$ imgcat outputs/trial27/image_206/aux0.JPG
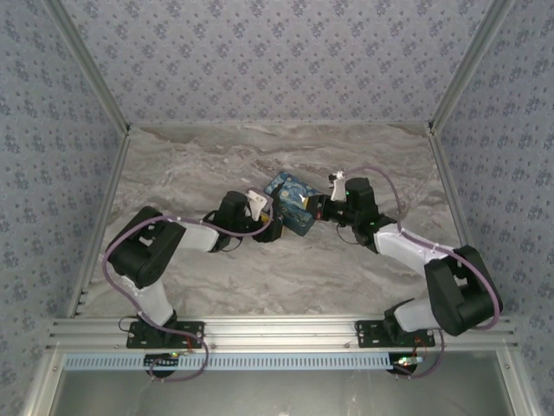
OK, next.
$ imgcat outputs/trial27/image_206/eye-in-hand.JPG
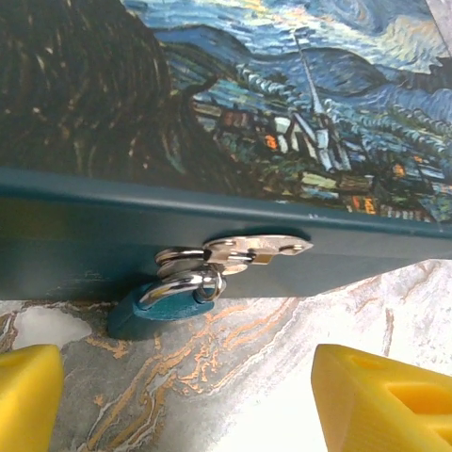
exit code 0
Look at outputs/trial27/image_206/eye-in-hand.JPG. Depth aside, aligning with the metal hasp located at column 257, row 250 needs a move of 13 mm right and 38 mm up.
